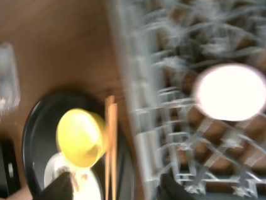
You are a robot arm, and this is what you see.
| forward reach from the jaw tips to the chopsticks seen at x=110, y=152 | 25.8 cm |
